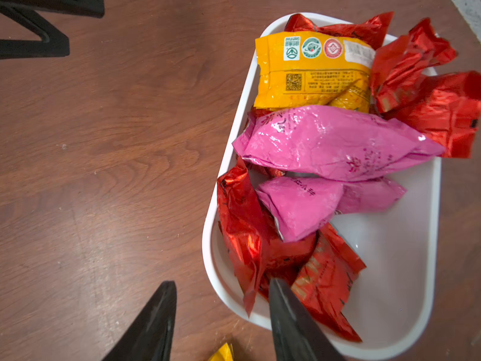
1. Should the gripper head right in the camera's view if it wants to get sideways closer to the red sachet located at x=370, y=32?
Yes.
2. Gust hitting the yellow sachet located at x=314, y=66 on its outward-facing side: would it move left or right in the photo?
Left.
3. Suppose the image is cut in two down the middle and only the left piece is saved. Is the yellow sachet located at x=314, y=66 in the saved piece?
No.
